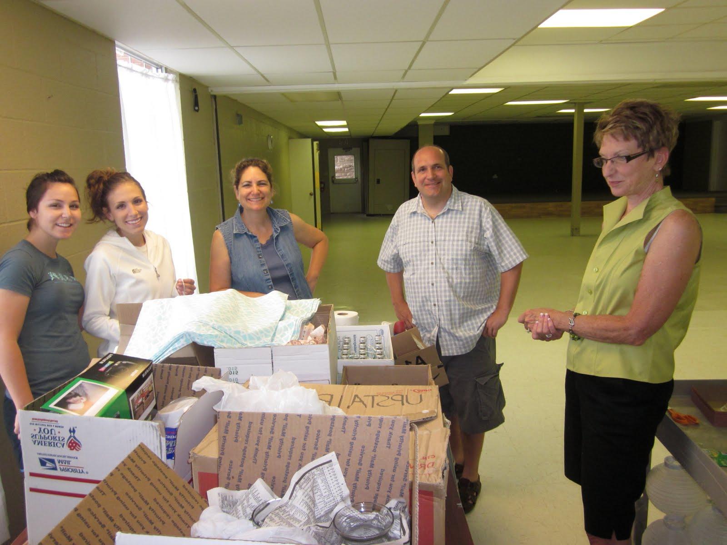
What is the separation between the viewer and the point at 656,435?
4.97 ft

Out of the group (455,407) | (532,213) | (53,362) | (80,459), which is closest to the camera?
(80,459)

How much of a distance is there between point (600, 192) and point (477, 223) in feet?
56.2

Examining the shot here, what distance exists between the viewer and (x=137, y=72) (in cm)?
378

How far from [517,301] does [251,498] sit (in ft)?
15.9

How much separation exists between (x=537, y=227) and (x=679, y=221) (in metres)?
10.8

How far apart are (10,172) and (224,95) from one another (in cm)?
378

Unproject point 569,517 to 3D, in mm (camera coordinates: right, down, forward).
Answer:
(865, 1033, 2166)

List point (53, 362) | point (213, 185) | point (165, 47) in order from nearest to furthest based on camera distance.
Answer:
point (53, 362) < point (165, 47) < point (213, 185)

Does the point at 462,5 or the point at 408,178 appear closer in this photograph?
the point at 462,5

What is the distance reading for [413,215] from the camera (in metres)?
2.27

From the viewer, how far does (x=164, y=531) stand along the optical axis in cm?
86

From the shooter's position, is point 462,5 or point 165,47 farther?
point 165,47

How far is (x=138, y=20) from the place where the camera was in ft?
9.49

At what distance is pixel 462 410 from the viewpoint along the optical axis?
2205 mm

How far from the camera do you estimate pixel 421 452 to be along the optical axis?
1.08 meters

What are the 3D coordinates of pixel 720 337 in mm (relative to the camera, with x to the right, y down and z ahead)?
(2932, 536, 4230)

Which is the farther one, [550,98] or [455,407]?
[550,98]

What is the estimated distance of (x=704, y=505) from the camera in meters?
1.59

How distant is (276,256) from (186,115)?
9.71ft

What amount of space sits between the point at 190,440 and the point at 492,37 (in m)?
3.63

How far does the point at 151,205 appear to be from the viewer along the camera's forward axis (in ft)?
12.9

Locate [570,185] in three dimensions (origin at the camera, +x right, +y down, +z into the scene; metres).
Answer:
(7.19, -3.04, 17.89)
